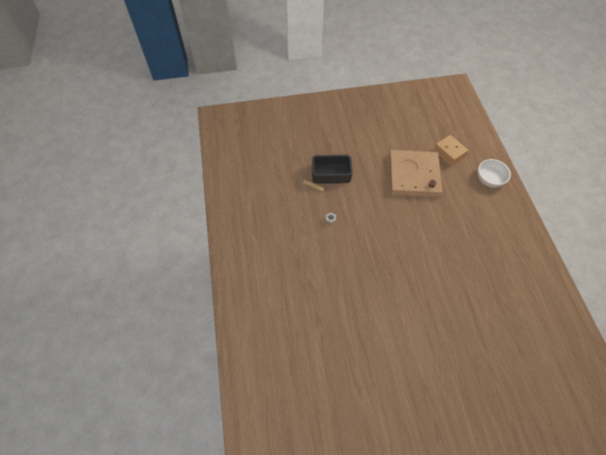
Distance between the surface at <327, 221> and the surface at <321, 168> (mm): 177
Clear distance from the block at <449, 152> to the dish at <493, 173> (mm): 51
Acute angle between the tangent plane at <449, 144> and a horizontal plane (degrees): 1
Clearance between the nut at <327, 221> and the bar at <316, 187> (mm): 77
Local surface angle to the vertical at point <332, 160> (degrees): 5
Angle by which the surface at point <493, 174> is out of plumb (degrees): 90
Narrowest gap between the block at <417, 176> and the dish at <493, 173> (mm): 104
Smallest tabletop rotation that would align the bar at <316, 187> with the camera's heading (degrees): 62
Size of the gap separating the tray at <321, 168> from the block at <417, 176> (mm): 109
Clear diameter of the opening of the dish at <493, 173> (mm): 82
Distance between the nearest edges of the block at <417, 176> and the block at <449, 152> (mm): 10
